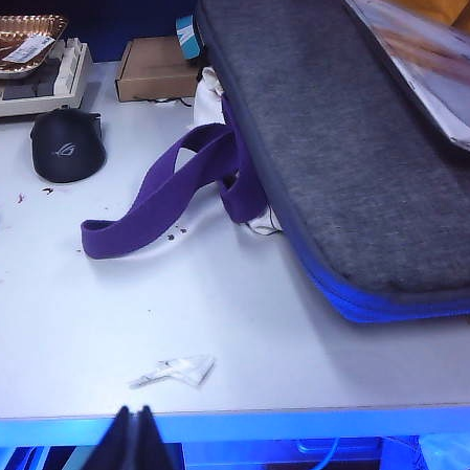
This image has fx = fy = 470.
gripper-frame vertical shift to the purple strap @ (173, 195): 8 cm down.
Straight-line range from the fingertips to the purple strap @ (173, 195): 25 cm.
